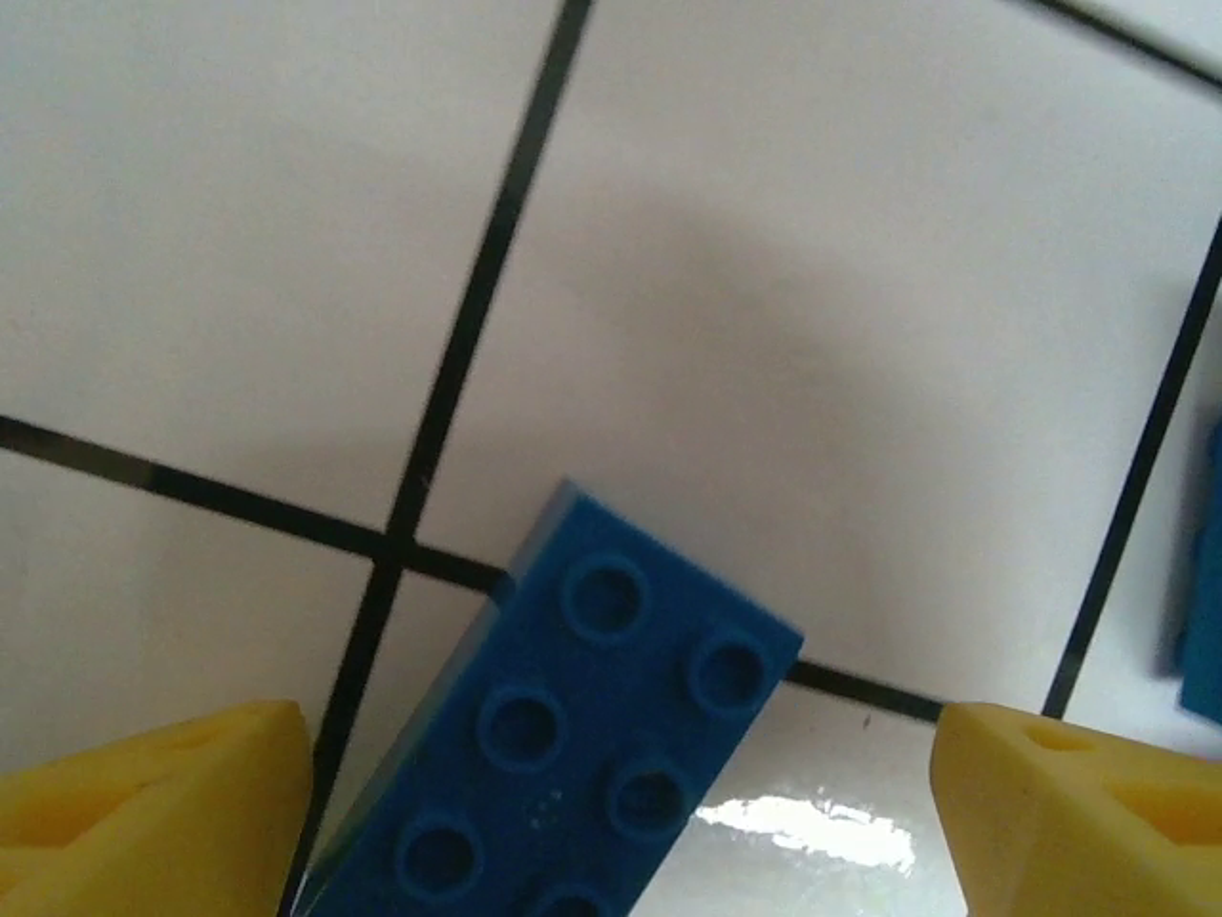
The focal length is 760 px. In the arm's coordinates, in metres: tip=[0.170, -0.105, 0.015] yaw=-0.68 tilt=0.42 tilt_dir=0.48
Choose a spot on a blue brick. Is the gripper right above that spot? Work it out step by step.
Blue brick: at (573, 747)
Spot straight below the gripper: (618, 738)
Error right in the picture ≈ -0.007 m
Error up in the picture ≈ 0.002 m
Picture right, in the arm's axes = (cos(yaw), sin(yaw)) = (cos(-0.68), sin(-0.68)) = (0.778, -0.629)
Picture up, in the arm's axes = (-sin(yaw), cos(yaw)) = (0.629, 0.778)
Move = error right × picture right + error up × picture up = -0.007 × (0.778, -0.629) + 0.002 × (0.629, 0.778) = (-0.004, 0.006) m
Target = tip + move = (0.170, -0.105) + (-0.004, 0.006) = (0.166, -0.099) m
Distance to move = √((-0.004)² + 0.006²) = 0.007 m
Lined up (within 0.02 m)? 0.007 < 0.02, so yes
